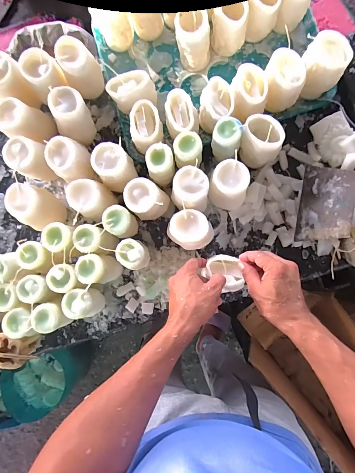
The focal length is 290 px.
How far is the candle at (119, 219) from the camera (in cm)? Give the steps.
Edge pixels: (101, 222), (138, 223)
Actual size ~ 6.9 cm
Apparent size = sqrt((138 - 101)**2 + (223 - 222)**2) = 37 px
Distance = focal length * actual size / apparent size = 290 * 6.9 / 37 = 54.1 cm
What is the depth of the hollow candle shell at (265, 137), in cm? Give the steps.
Edge pixels: (260, 113), (260, 167)
Actual size ~ 10.3 cm
Apparent size = 167 - 113 = 54 px
Distance = focal length * actual size / apparent size = 290 * 10.3 / 54 = 55.3 cm
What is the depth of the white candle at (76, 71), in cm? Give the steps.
Edge pixels: (63, 35), (96, 98)
Actual size ~ 13.5 cm
Apparent size = sqrt((96 - 63)**2 + (98 - 35)**2) = 71 px
Distance = focal length * actual size / apparent size = 290 * 13.5 / 71 = 55.1 cm
